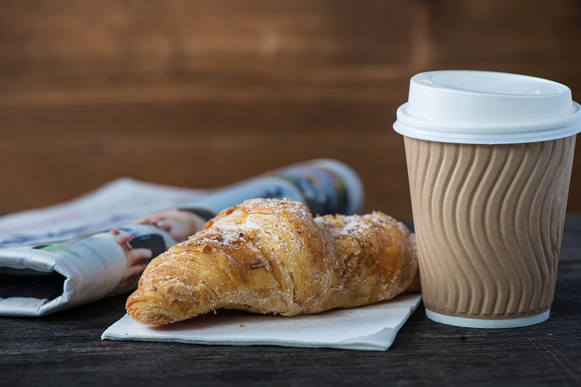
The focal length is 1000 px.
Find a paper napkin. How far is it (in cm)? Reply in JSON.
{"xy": [282, 329], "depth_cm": 49.1}
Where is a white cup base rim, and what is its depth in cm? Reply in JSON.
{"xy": [487, 321], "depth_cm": 49.9}
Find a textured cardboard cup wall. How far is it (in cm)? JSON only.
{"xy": [488, 224], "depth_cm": 48.5}
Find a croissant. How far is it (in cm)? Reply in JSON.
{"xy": [277, 264], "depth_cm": 49.9}
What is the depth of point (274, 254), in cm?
50.1
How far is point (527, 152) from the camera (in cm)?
47.3
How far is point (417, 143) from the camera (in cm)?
49.1
